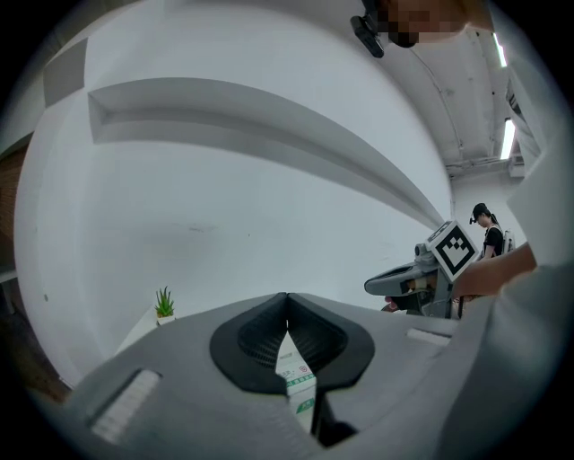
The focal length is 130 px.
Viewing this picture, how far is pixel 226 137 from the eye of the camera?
1.403 ft

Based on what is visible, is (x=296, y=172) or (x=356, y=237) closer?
(x=296, y=172)

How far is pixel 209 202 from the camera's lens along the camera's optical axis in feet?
1.370

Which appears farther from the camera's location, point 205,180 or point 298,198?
point 298,198

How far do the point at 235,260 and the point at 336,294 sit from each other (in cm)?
53.3

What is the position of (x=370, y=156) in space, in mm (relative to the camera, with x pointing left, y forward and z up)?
(-429, 576, 364)

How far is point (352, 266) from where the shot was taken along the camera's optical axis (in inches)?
26.75

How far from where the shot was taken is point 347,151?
0.582 meters

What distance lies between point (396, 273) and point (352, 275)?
51.0cm

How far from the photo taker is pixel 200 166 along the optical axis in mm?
400

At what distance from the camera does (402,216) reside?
3.035 ft

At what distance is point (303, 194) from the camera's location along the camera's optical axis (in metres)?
0.553

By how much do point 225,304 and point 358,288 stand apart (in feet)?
2.330

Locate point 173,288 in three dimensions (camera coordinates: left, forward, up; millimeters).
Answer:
(393, 367, -211)

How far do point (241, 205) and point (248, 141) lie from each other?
0.255m

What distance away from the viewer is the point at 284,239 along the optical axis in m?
0.524

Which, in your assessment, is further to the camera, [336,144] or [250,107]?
[336,144]
